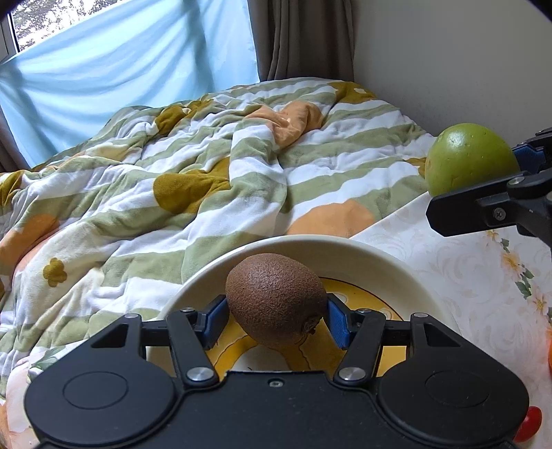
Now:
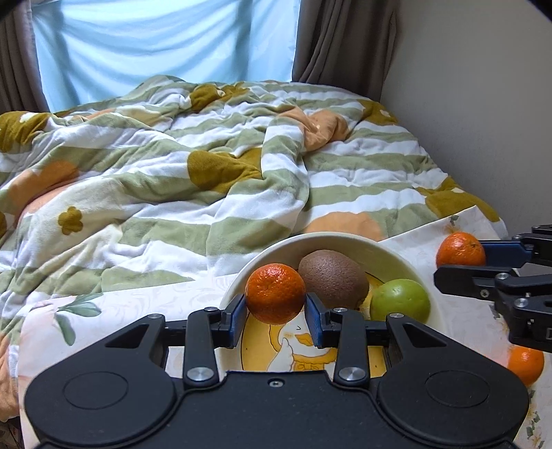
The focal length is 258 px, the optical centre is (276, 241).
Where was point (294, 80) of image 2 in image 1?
[262, 80]
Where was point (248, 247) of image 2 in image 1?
hidden
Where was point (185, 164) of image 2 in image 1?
[151, 192]
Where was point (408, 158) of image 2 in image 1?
[393, 130]
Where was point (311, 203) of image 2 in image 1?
[291, 202]
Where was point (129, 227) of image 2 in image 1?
[109, 268]
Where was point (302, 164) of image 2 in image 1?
[276, 163]
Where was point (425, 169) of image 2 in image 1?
[413, 138]
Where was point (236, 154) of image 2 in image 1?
[206, 168]
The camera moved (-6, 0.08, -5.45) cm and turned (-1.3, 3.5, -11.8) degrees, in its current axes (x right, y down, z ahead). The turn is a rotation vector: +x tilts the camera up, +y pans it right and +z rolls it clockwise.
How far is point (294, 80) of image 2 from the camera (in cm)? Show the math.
Same point in image 1: (262, 80)
Lens distortion: too large to triangulate
Depth ≈ 112.1 cm
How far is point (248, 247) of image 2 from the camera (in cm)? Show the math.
Same point in image 1: hidden, so can't triangulate
Depth ≈ 41.1 cm
